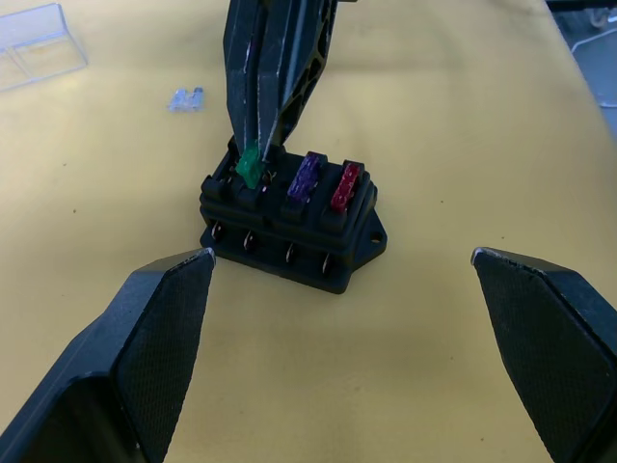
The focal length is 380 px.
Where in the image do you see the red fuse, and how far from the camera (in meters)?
(346, 186), 0.134 meters

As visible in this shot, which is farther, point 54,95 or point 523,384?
point 54,95

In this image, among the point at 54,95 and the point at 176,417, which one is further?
the point at 54,95

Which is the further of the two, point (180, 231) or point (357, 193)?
point (180, 231)

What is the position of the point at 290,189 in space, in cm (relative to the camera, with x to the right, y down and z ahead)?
(-0.7, -1.5, 13.4)

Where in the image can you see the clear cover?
(36,45)

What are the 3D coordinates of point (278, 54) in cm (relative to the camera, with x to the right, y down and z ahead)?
(-1.0, -5.7, 12.1)

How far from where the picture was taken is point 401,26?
0.773 feet

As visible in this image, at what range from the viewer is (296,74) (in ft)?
0.401

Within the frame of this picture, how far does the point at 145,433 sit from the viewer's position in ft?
0.206

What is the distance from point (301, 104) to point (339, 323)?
83mm

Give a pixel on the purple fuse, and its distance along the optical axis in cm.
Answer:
(305, 177), 13.6 cm

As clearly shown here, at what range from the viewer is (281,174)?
0.477 ft

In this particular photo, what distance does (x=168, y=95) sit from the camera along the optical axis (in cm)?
21.1

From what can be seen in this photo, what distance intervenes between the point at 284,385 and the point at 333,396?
0.68 inches

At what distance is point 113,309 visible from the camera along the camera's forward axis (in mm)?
65

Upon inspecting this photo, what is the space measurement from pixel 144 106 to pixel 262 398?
0.167 metres

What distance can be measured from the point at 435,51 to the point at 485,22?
0.046m

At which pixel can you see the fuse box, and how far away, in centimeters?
(289,221), 13.6 centimeters

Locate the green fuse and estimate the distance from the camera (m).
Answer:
(251, 169), 0.136 m

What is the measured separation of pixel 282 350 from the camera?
14.0cm

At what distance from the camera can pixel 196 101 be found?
0.205 metres
